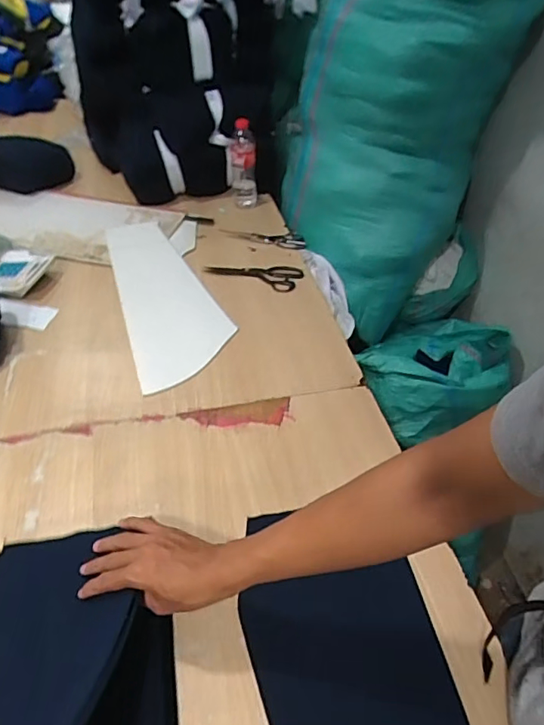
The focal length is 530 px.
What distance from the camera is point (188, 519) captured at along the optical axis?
2.384 feet

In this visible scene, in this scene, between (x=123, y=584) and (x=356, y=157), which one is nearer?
(x=123, y=584)

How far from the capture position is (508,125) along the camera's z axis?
1.216 metres

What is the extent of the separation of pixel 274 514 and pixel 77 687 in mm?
306

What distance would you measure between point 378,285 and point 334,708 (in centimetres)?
95.4

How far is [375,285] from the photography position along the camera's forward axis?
4.306ft

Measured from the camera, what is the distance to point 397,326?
1.399 meters

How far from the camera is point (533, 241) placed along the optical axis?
4.134 ft

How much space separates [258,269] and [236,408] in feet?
1.358

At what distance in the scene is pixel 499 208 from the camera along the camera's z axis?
1.212 meters

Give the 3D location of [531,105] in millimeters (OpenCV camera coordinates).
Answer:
(596, -591, 1207)

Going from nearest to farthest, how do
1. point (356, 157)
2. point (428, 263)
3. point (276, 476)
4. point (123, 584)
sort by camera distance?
point (123, 584)
point (276, 476)
point (356, 157)
point (428, 263)

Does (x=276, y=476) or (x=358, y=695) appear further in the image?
(x=276, y=476)

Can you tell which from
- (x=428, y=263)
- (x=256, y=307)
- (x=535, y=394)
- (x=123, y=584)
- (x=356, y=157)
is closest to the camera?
(x=535, y=394)

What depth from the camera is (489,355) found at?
4.012 feet

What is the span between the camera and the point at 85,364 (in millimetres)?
940

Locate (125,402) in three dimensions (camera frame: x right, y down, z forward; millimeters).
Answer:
(-242, 67, 869)

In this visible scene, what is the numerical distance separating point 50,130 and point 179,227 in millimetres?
1084

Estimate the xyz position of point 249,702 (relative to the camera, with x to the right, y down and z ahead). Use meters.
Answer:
(-0.024, 0.369, 0.570)

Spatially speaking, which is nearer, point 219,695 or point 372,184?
point 219,695

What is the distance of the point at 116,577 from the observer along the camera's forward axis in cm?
55.7

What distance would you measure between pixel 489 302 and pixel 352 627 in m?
1.042

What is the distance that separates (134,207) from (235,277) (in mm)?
426
